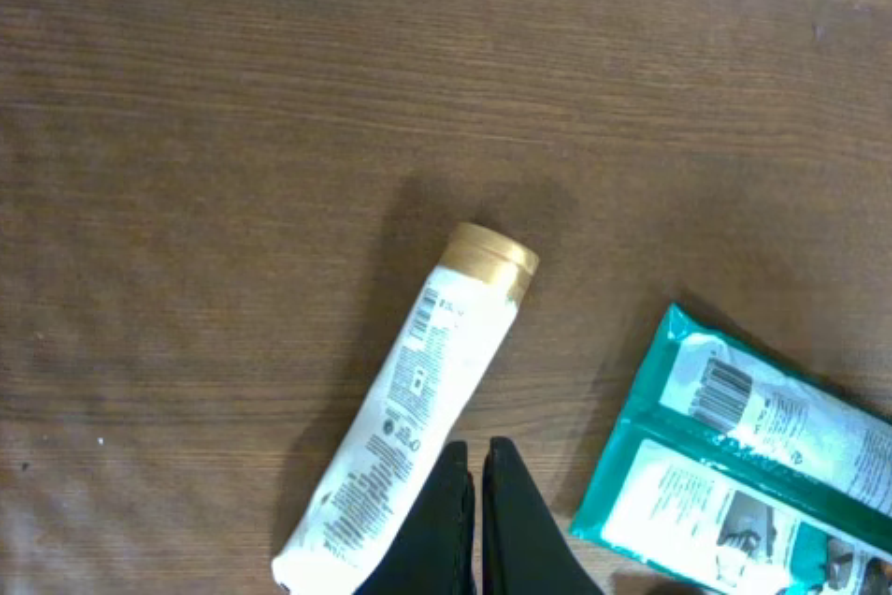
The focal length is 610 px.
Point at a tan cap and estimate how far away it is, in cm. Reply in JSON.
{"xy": [485, 255], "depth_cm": 29.7}
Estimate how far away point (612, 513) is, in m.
0.327
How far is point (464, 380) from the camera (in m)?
0.295
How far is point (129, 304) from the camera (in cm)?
31.4
